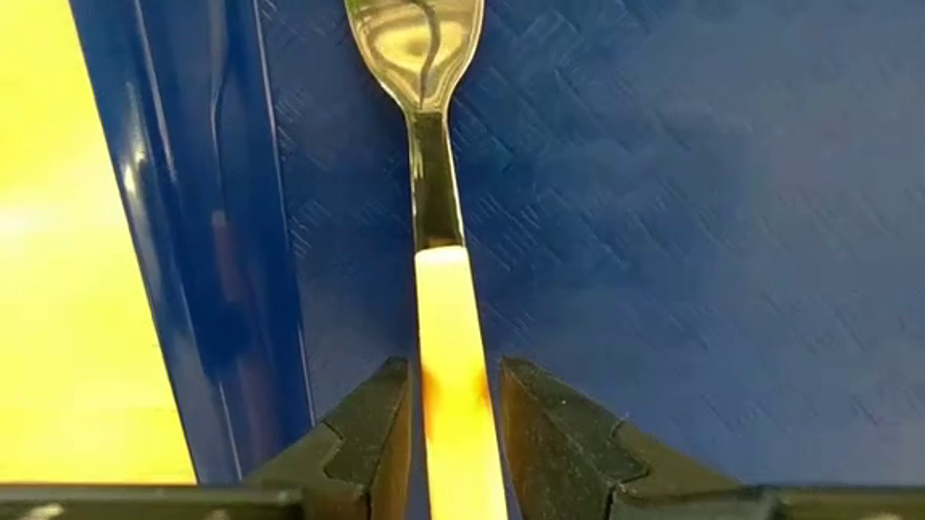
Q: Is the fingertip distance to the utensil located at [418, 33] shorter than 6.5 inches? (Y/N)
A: Y.
